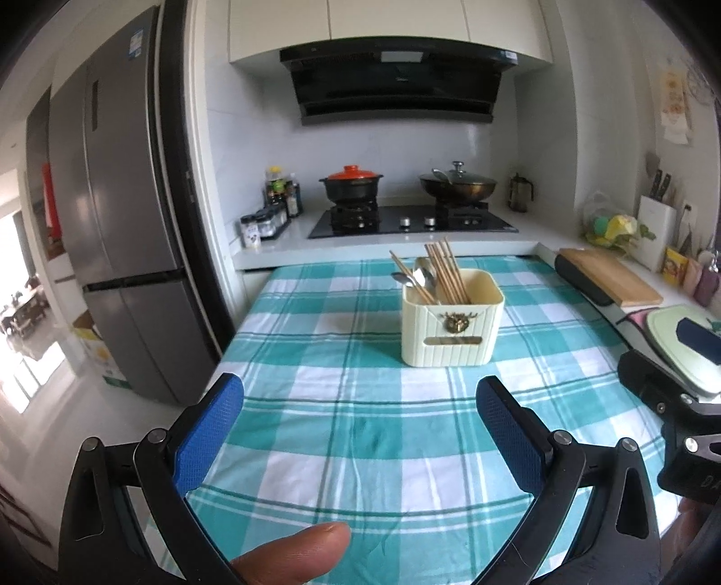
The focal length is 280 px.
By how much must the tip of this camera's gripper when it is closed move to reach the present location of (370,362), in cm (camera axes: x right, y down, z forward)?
(2.1, 7.9, 34.9)

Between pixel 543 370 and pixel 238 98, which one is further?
pixel 238 98

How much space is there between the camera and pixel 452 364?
17.56 inches

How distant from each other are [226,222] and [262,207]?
0.349 meters

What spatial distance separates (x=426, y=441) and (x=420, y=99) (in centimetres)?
123.7

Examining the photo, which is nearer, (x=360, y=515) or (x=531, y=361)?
(x=360, y=515)

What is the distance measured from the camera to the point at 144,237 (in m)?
0.755

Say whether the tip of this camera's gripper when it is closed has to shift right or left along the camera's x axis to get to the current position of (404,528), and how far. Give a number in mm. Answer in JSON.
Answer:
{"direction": "right", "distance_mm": 52}

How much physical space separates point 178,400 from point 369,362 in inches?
50.76

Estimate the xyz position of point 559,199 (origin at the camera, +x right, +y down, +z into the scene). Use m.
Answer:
(0.836, -0.413, 0.884)

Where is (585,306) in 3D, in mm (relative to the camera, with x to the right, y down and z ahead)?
(586, 21, 543)

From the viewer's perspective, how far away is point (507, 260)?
2.588 feet

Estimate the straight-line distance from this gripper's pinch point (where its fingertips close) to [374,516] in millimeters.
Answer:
245

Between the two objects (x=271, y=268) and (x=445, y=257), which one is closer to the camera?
(x=445, y=257)

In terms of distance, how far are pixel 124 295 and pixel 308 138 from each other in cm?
110.7

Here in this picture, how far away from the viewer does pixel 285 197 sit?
46.80 inches

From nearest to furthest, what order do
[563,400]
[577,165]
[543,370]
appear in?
[563,400] → [543,370] → [577,165]

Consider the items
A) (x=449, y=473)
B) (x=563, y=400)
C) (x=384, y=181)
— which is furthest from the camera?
(x=384, y=181)

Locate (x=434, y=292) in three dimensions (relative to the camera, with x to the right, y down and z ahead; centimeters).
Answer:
(13.9, -1.0, 49.3)

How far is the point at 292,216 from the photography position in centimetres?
123.6

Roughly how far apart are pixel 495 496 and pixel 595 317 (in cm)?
53.3

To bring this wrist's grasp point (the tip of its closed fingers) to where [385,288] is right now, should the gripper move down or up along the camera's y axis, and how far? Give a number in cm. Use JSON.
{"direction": "up", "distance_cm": 5.9}

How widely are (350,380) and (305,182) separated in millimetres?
1114

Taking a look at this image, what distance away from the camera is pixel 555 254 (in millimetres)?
691

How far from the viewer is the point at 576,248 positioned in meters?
0.726

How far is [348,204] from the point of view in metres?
1.028

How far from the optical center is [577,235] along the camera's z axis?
0.834m
